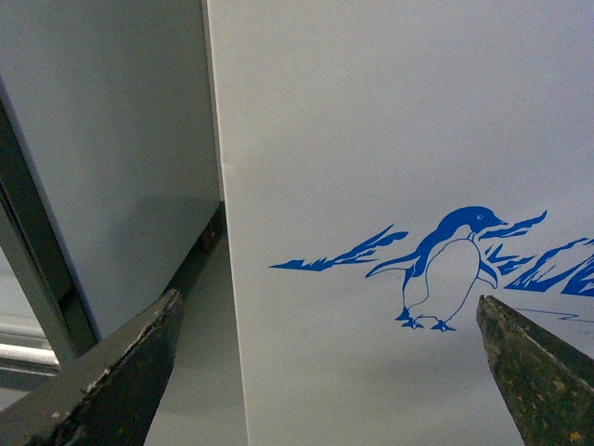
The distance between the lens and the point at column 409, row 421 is 399 mm.
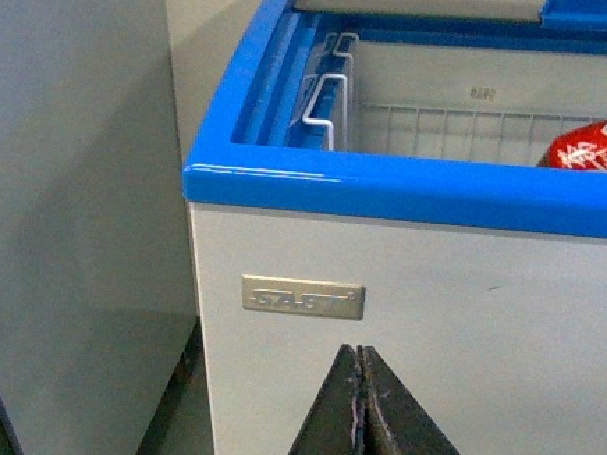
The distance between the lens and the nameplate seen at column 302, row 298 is 310 mm.
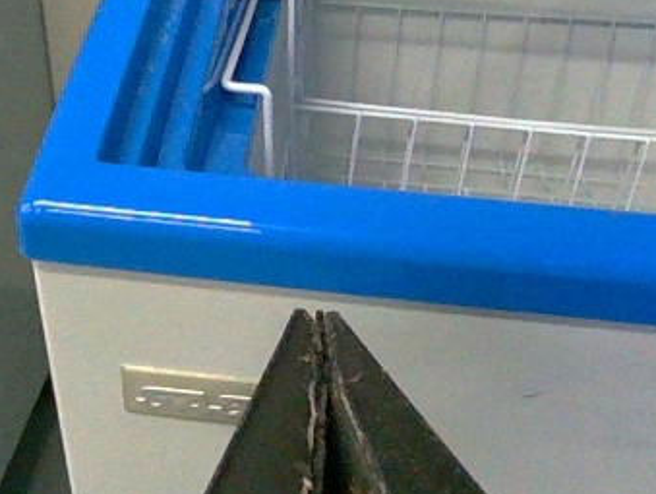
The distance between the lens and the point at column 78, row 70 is 267 mm.
